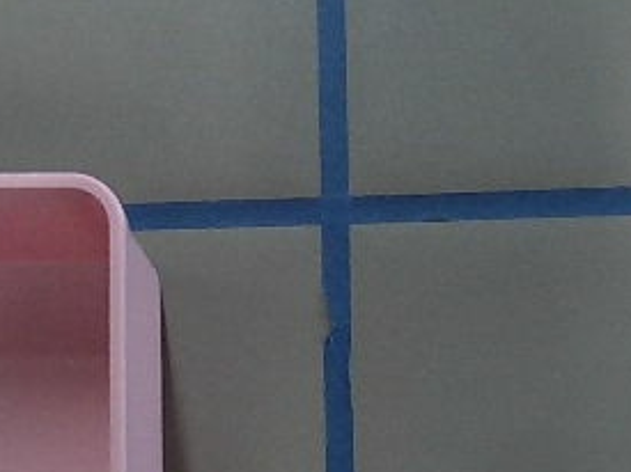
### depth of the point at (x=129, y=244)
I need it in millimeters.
The point at (x=129, y=244) sits about 301 mm away.

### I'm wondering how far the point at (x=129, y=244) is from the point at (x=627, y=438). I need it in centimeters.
Somewhere around 19.2 cm.

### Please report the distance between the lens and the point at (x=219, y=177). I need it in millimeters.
393 mm.

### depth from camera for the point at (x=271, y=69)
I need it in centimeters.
Its depth is about 39.8 cm.

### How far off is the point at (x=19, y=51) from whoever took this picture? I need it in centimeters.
Close to 40.1 cm.

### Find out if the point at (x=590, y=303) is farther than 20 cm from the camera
yes

